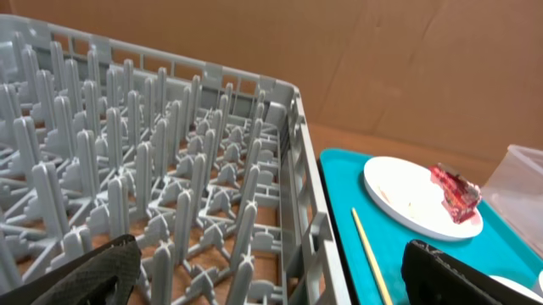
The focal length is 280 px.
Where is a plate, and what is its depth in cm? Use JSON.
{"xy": [407, 199], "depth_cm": 43.9}
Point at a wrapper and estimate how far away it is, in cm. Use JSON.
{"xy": [456, 191], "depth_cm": 44.3}
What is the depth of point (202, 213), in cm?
30.0
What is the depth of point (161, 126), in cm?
30.5
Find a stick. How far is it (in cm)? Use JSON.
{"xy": [369, 255], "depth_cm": 32.2}
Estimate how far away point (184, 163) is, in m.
0.351
